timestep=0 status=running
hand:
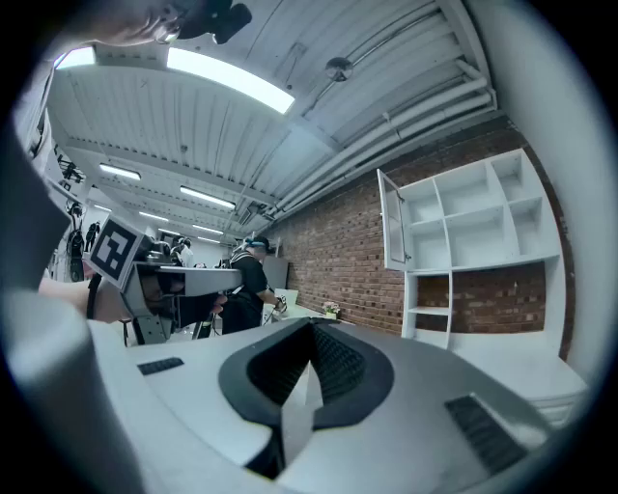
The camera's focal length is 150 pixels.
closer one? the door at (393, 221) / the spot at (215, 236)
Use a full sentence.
Between the door at (393, 221) and the spot at (215, 236), the one that comes first in depth is the door at (393, 221).
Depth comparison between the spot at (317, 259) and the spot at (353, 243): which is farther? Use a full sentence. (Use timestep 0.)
Between the spot at (317, 259) and the spot at (353, 243), the more distant from the lens is the spot at (317, 259).
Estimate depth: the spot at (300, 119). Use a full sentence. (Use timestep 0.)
The camera is separated from the spot at (300, 119) by 1.34 m.
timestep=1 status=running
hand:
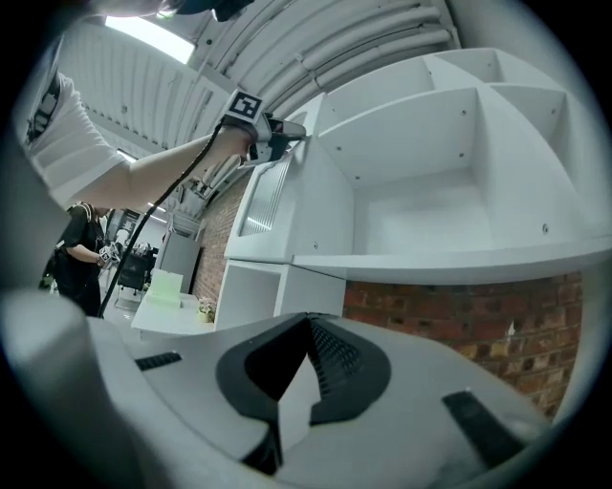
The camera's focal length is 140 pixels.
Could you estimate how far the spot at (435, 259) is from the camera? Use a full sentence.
From the lens, the spot at (435, 259) is about 0.11 m away.
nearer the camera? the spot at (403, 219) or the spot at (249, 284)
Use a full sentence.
Of the spot at (403, 219) and the spot at (249, 284), the lower depth value goes to the spot at (403, 219).
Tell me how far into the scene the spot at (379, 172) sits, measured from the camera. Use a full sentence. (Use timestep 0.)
The spot at (379, 172) appears at a camera distance of 0.85 m.
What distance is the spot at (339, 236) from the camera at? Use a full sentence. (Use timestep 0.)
The camera sees the spot at (339, 236) at a depth of 1.87 m.
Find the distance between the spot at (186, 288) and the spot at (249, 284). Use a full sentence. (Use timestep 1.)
A straight line from the spot at (186, 288) to the spot at (249, 284) would be 2.15 m long.
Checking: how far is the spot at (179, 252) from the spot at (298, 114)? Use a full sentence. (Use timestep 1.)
The estimated distance from the spot at (298, 114) to the spot at (179, 252) is 2.28 m.
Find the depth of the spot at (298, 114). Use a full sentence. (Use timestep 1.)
The camera sees the spot at (298, 114) at a depth of 0.51 m.
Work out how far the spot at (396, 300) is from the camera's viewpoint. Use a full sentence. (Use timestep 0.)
Relative to the camera, the spot at (396, 300) sits at a depth of 1.14 m.
